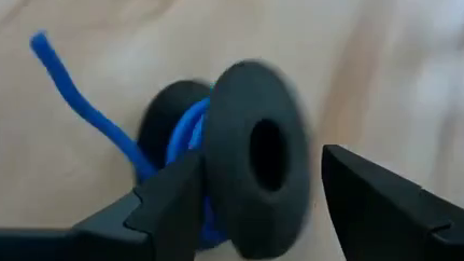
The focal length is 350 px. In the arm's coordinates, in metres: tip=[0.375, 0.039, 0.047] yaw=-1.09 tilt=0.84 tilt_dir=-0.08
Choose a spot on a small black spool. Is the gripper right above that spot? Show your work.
Small black spool: pixel (259, 189)
Spot straight below the gripper: (258, 161)
Offset right in the picture ≈ 0.000 m
Offset up in the picture ≈ -0.008 m
Picture right, in the arm's axes = (cos(yaw), sin(yaw)) = (cos(-1.09), sin(-1.09)) = (0.462, -0.887)
Picture up, in the arm's axes = (-sin(yaw), cos(yaw)) = (0.887, 0.462)
Move = offset right × picture right + offset up × picture up = 0.000 × (0.462, -0.887) + (-0.008) × (0.887, 0.462) = (-0.007, -0.004) m
Goal = tip + move = (0.375, 0.039) + (-0.007, -0.004) = (0.368, 0.035) m
Length of the move = √((-0.007)² + (-0.004)²) = 0.008 m
Lined up (within 0.02 m)? 0.008 < 0.02, so yes
